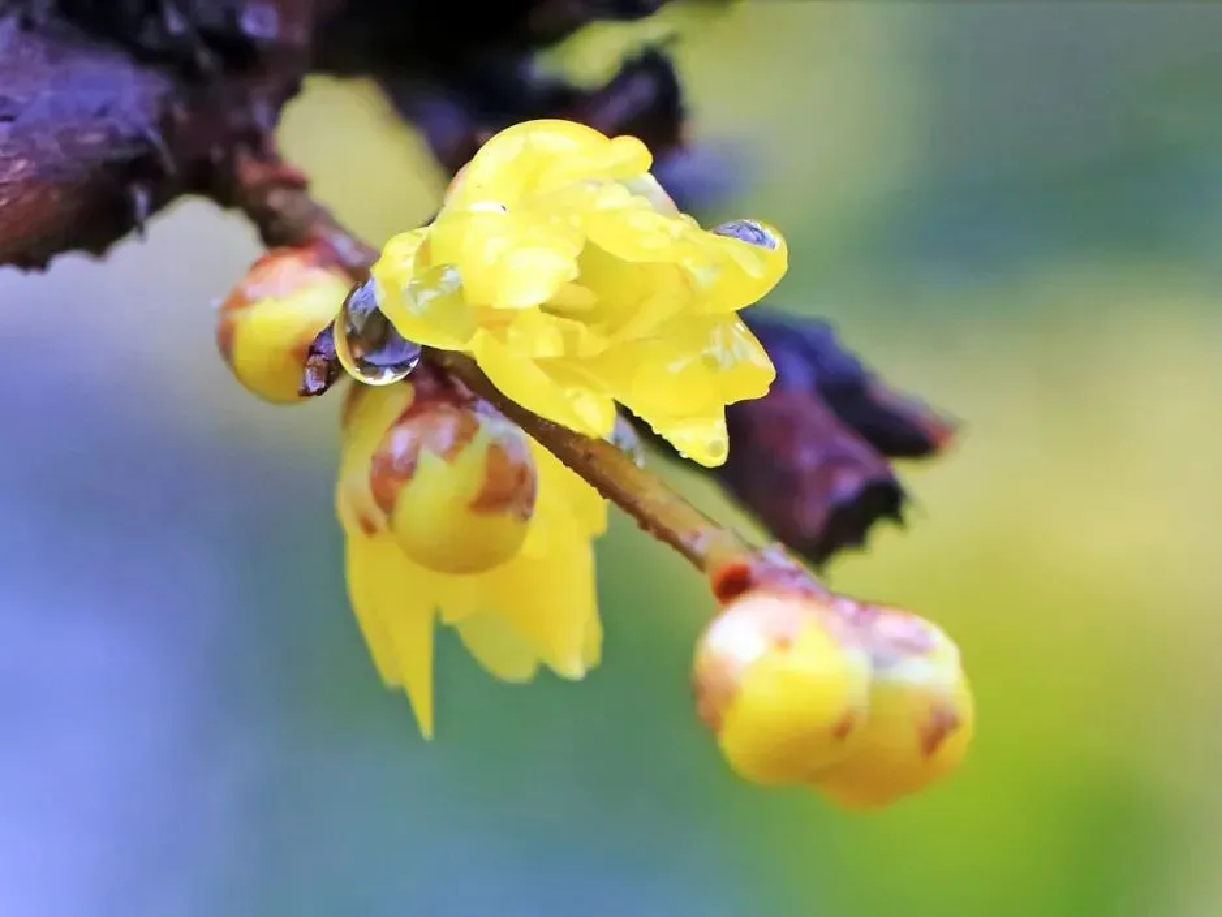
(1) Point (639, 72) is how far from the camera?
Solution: 6.0 inches
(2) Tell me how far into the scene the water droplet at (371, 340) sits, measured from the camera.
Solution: 4.0 inches
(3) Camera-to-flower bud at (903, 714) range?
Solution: 4.0 inches
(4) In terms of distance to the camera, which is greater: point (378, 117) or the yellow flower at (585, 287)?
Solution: Point (378, 117)
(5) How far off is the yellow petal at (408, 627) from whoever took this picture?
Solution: 4.6 inches
